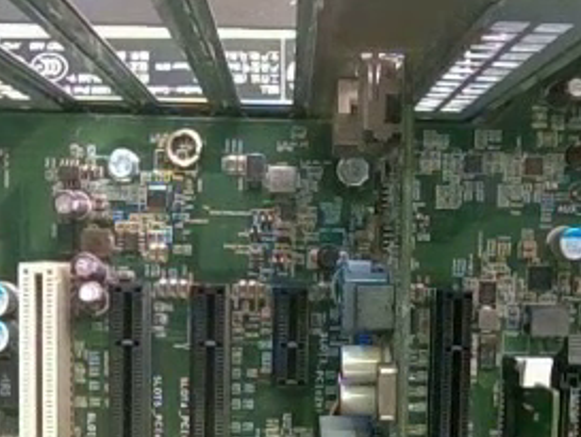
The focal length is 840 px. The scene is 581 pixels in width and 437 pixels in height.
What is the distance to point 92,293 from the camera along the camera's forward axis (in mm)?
206

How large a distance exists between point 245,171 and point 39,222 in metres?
0.054

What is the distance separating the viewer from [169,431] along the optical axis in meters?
0.213

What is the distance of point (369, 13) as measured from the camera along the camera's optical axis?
0.122 m

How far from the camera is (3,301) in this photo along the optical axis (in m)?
0.209

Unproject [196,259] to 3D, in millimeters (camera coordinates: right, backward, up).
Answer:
(-24, -216, -11)

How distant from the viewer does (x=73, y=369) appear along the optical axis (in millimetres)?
212

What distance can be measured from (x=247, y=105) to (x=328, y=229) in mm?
37

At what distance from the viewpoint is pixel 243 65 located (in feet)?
0.552

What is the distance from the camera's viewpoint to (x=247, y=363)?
21.4 centimetres

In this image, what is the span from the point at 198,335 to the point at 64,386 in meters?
0.036

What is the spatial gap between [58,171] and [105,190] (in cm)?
1.3

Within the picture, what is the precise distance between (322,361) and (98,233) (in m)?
0.066

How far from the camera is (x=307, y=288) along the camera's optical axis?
0.700ft

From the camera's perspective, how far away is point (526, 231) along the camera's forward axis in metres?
0.216

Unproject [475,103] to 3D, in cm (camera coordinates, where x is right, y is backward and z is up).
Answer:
(4.3, -19.5, 2.6)

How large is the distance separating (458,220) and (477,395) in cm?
4.6

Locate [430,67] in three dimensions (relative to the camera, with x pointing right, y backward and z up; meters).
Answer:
(0.025, -0.152, 0.027)
